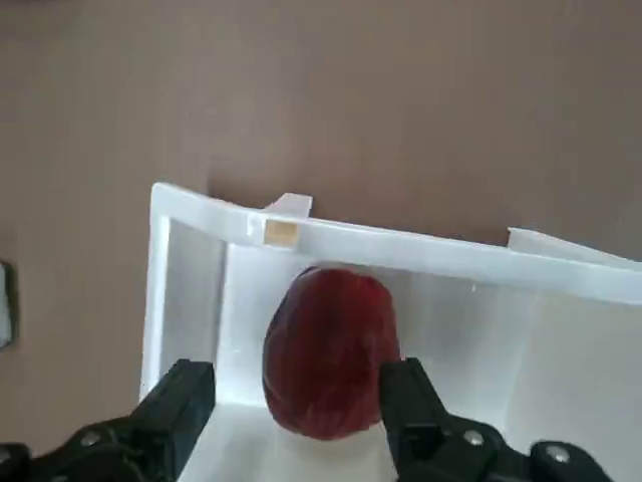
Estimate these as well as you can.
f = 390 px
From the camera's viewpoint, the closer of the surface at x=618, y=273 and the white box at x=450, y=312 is the surface at x=618, y=273.
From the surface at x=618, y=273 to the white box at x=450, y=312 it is 0.122m.
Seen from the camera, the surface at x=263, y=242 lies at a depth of 0.124m.
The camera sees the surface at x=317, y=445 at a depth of 0.231m.
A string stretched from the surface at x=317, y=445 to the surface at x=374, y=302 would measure 0.107m.
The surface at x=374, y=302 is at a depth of 0.184m.
